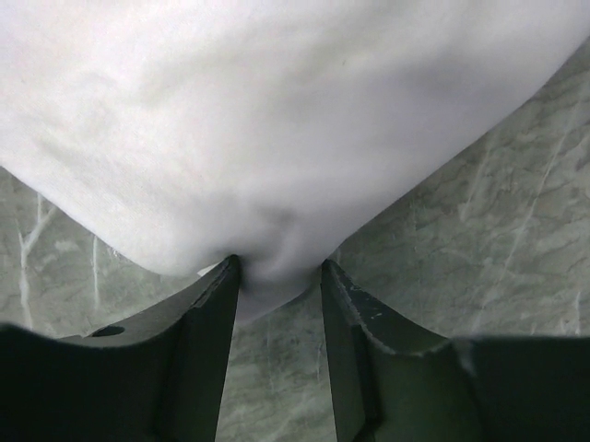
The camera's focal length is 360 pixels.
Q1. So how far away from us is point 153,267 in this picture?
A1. 0.150 m

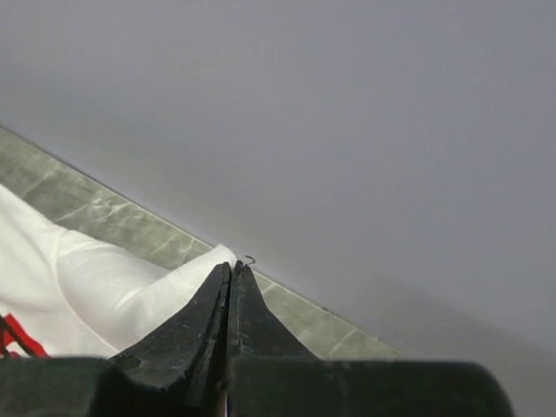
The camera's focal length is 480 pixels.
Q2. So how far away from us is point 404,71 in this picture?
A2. 0.184 m

